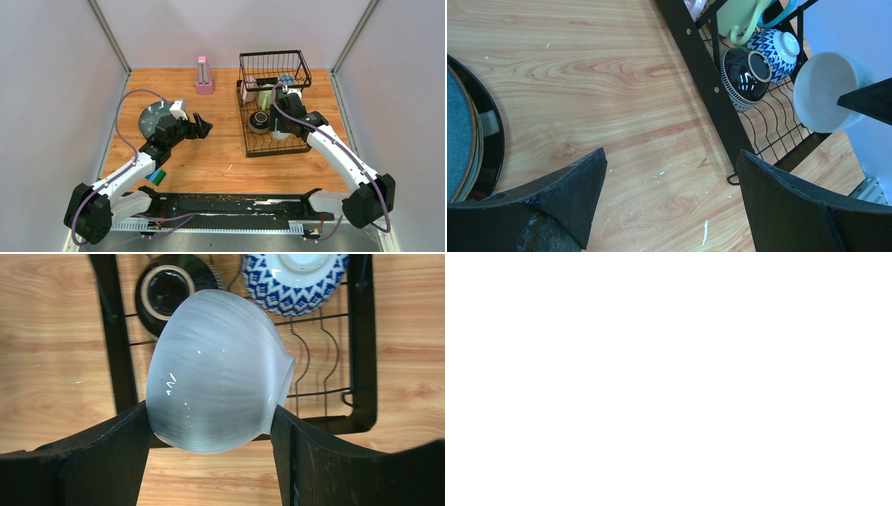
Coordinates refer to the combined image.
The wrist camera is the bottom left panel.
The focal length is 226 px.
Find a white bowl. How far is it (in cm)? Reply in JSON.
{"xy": [215, 375], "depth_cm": 11.2}
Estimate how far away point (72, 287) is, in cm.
31.8
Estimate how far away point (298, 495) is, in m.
0.090
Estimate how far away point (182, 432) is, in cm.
12.0
